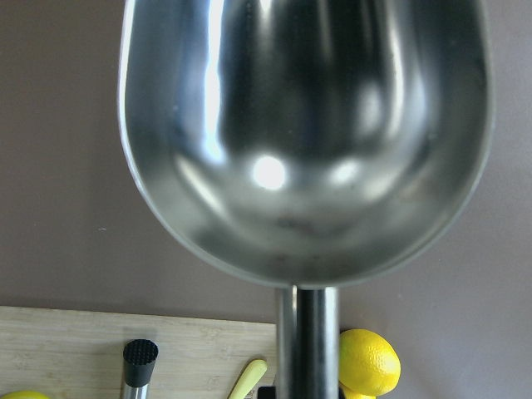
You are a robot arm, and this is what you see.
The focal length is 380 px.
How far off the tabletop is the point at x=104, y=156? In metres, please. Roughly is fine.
0.00m
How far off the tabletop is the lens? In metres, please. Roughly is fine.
0.32m
